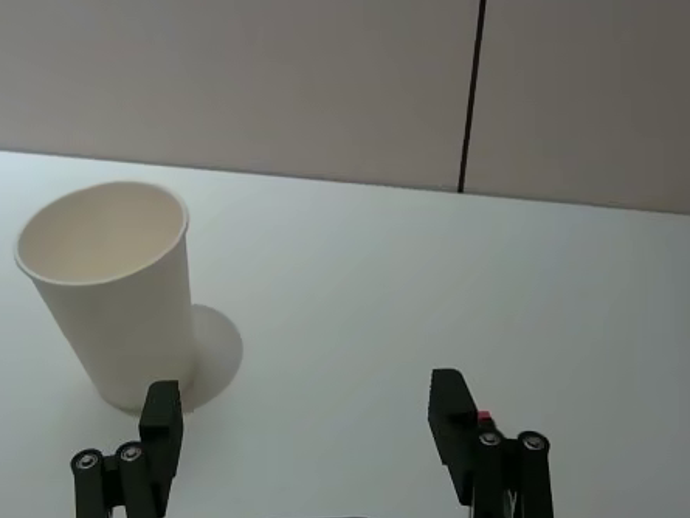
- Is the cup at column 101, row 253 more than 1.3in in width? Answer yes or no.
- Yes.
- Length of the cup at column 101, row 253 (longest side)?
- 5.1in.
